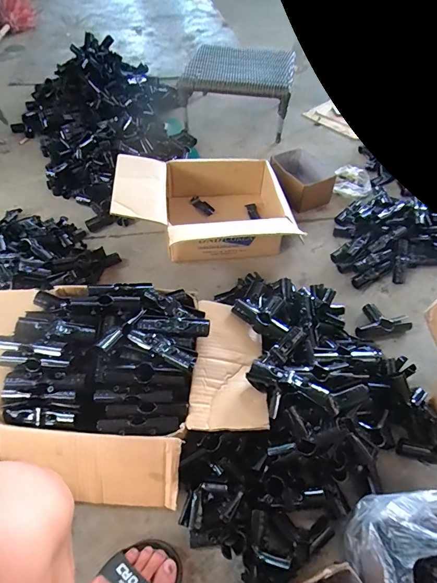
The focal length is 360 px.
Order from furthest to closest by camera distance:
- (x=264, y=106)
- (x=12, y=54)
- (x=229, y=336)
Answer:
(x=12, y=54), (x=264, y=106), (x=229, y=336)

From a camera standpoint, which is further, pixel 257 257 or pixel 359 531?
pixel 257 257

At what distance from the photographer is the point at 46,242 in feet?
3.116

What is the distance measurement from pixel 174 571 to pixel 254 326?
421 mm

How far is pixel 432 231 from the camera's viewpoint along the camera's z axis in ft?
3.427

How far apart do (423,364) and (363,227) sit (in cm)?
43.6

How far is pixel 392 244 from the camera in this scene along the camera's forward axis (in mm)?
1014

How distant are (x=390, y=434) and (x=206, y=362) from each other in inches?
15.42

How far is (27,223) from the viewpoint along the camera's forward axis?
1.008m

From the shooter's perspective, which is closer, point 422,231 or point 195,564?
point 195,564

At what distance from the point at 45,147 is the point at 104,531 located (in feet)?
4.069

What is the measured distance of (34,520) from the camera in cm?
24.7

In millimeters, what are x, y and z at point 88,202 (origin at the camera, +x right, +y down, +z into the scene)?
(-412, -283, 1131)

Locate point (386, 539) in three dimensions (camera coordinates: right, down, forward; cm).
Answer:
(24.0, 35.4, 51.0)

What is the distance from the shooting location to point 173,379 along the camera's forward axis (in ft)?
1.961

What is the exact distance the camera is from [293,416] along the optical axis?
575mm

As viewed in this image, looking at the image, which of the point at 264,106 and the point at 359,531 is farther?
the point at 264,106

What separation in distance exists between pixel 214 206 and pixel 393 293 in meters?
0.581

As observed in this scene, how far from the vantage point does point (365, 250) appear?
1006mm

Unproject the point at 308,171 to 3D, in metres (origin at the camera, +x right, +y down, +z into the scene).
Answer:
(0.324, -0.431, 1.281)

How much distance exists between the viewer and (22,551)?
0.236 metres

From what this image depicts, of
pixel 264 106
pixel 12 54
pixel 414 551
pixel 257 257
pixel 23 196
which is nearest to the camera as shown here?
pixel 414 551

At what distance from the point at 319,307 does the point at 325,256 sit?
0.302 metres
